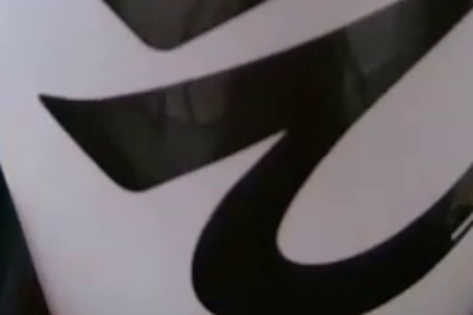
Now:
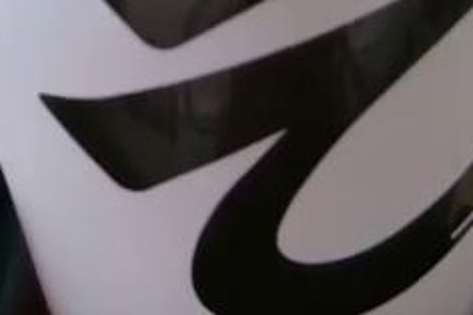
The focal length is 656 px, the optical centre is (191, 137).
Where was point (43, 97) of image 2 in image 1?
on the gripper
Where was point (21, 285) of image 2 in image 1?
on the gripper
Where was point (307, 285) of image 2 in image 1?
on the gripper
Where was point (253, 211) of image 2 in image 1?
on the gripper
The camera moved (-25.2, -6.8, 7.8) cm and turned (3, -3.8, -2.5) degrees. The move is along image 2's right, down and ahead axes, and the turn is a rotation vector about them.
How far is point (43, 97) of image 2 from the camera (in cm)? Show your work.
Same point in image 1: it moves with the camera, so can't triangulate
Depth by eye ≈ 6.1 cm
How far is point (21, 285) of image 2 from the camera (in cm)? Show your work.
Same point in image 1: it moves with the camera, so can't triangulate
Depth by eye ≈ 8.4 cm
